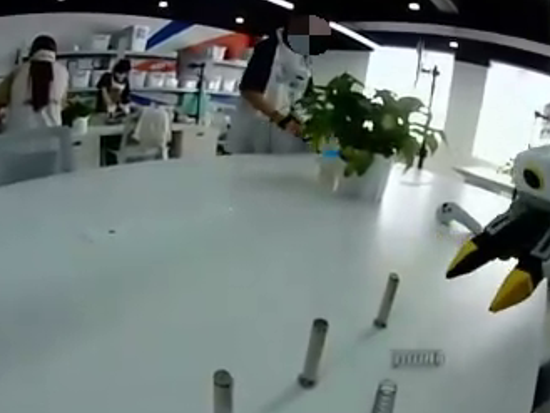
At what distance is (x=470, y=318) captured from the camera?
1.224ft

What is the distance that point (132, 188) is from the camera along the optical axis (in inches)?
32.14

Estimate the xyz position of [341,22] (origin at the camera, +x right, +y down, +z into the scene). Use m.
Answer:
(1.029, -3.183, 5.377)

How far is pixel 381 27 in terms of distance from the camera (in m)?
5.102

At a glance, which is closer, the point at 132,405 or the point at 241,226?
the point at 132,405

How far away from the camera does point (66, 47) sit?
386.0 centimetres

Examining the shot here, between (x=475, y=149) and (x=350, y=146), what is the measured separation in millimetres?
4440

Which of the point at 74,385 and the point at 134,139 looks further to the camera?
the point at 134,139

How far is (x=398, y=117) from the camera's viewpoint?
0.844 meters

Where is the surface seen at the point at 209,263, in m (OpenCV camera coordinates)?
(-0.085, 0.072, 0.451)

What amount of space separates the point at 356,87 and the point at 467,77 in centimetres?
468.6

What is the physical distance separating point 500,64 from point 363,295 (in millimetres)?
5340

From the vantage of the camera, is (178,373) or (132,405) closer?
(132,405)

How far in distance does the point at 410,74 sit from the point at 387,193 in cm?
497.6

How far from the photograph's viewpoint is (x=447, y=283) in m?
0.466

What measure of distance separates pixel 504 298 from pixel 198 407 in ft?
0.903

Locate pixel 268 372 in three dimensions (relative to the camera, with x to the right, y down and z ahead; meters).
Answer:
(-0.007, 0.132, 0.262)

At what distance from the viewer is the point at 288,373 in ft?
0.860

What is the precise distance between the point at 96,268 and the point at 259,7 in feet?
18.951

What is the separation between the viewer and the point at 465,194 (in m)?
1.369

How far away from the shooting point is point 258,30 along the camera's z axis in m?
5.373

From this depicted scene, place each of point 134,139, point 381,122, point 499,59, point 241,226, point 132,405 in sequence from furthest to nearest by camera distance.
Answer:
point 499,59 → point 134,139 → point 381,122 → point 241,226 → point 132,405

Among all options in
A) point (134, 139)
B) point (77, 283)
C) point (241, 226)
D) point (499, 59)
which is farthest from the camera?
point (499, 59)
